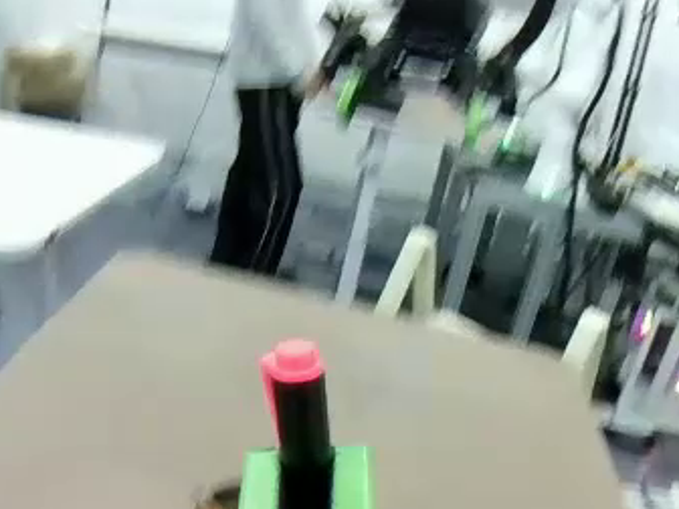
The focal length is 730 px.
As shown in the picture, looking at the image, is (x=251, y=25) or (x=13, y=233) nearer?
(x=13, y=233)

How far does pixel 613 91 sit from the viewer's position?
2812 millimetres

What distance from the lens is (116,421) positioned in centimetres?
59.7

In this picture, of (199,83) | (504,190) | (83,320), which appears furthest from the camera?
(199,83)

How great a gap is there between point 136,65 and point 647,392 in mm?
3097

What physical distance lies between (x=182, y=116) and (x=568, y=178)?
2.416 m

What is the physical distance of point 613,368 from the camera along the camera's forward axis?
2.727m

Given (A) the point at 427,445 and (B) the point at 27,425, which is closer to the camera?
(B) the point at 27,425

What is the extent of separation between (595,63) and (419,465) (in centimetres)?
189.8

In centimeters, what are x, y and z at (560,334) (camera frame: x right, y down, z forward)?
(86.7, 30.4, 276.9)

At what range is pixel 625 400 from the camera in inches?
99.78

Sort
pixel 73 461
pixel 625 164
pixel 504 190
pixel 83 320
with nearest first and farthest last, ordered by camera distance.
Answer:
pixel 73 461 → pixel 83 320 → pixel 504 190 → pixel 625 164

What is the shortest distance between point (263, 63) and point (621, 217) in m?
1.350

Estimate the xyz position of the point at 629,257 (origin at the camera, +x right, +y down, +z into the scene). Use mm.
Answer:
(1012, 1, 2430)

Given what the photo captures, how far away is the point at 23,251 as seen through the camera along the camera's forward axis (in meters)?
0.877

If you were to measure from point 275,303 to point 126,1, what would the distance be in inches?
143.64

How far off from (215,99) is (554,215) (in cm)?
229.8

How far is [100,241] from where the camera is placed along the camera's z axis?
3103 mm

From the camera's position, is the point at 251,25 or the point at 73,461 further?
the point at 251,25

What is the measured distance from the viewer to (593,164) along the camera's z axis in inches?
110.57

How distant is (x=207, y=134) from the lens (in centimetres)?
406.0

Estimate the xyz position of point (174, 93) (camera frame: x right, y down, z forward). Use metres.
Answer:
(-0.916, -0.910, 3.989)

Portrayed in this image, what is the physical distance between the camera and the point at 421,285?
1.456 metres
